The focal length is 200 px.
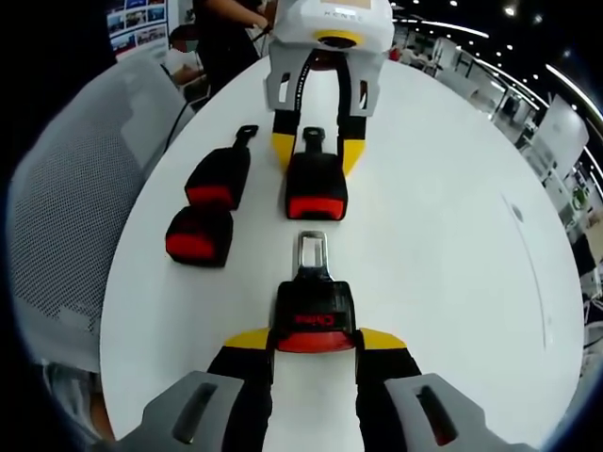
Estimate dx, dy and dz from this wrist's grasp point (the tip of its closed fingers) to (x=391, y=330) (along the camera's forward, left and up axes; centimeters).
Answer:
(1.0, -6.1, -1.4)

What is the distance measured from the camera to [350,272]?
0.159m

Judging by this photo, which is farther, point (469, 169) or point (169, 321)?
point (469, 169)

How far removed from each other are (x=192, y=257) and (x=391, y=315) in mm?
163

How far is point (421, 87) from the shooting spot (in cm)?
57.7

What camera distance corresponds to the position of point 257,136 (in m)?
0.248

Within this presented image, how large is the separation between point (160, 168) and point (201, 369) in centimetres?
25.4

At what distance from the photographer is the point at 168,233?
0.130 meters

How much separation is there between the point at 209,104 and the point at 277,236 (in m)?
0.369

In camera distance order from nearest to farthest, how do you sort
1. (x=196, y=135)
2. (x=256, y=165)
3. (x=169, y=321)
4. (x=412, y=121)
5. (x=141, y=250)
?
(x=169, y=321)
(x=141, y=250)
(x=256, y=165)
(x=196, y=135)
(x=412, y=121)

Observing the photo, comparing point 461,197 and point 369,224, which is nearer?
point 369,224

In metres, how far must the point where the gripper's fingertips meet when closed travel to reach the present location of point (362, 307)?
0.042

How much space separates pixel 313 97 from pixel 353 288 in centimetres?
37.0

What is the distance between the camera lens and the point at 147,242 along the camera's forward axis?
0.156 meters

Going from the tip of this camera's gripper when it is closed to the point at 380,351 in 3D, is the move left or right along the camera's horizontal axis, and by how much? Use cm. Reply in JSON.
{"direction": "right", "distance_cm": 2.9}

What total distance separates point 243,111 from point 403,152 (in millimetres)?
275

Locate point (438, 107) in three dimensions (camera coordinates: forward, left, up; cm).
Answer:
(44.3, -41.4, 40.2)

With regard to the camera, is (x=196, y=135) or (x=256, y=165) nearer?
(x=256, y=165)

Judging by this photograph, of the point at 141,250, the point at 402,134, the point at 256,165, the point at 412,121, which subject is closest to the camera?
the point at 141,250

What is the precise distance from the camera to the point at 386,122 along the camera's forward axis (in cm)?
30.3

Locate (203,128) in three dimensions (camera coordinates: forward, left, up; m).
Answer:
(0.264, 0.172, 0.173)

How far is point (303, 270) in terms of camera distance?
0.485 feet

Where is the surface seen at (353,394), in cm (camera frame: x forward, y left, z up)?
(10.9, -3.3, -11.7)

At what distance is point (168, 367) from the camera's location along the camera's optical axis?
0.338ft

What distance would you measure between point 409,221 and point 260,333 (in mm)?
175

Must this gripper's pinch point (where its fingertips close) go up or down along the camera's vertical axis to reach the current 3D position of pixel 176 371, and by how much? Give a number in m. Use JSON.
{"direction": "down", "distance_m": 0.046}

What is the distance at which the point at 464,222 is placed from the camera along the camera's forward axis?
200 mm
